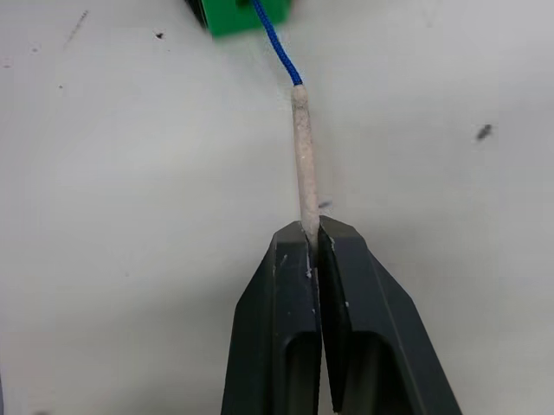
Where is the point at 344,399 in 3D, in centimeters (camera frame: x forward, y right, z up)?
(6.7, 1.4, -3.9)

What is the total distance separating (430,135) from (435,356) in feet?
0.239

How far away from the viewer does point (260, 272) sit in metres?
0.075

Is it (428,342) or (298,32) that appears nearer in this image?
(428,342)

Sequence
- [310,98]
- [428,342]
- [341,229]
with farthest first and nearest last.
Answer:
[310,98]
[341,229]
[428,342]

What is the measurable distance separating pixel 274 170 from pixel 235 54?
0.046 meters

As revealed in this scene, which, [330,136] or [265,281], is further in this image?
[330,136]

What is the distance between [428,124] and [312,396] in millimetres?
89

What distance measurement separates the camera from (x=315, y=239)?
0.283ft

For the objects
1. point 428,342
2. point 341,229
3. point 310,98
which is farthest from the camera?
point 310,98

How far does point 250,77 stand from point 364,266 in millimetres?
75

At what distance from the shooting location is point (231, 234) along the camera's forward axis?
0.101m

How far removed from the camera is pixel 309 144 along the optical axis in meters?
0.103

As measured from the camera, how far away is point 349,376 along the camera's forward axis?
0.064 meters

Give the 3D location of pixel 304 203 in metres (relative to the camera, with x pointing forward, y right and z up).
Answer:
(0.098, 0.008, 0.000)

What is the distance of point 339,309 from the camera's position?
6.4cm

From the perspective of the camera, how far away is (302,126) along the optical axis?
10.5 centimetres

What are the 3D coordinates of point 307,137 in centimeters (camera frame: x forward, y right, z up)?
(10.4, 1.0, 2.1)

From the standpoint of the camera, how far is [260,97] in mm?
110

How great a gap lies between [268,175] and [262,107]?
0.023 meters

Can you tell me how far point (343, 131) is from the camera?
0.105m

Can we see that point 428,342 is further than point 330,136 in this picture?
No
